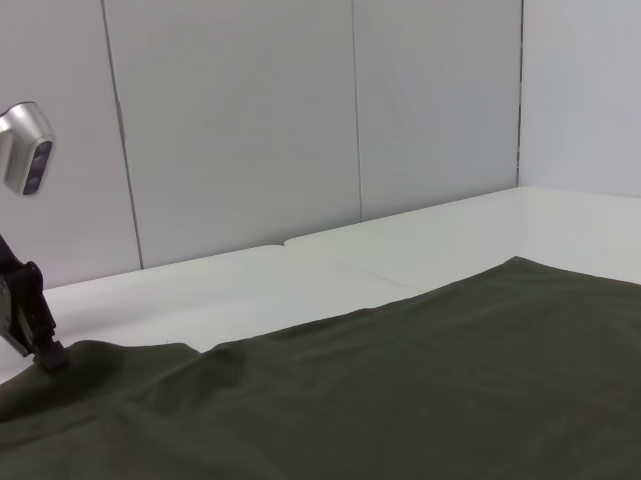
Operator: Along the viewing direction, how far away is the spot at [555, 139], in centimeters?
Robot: 118.5 centimeters.
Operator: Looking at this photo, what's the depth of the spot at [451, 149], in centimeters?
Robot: Roughly 116.4 centimeters from the viewpoint.
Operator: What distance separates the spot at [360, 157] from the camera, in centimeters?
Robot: 105.0 centimeters.
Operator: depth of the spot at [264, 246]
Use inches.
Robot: Roughly 37.3 inches.
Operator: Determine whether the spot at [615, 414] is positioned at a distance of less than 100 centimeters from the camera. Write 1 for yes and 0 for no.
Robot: 1
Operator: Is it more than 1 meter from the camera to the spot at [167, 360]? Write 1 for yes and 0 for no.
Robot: 0
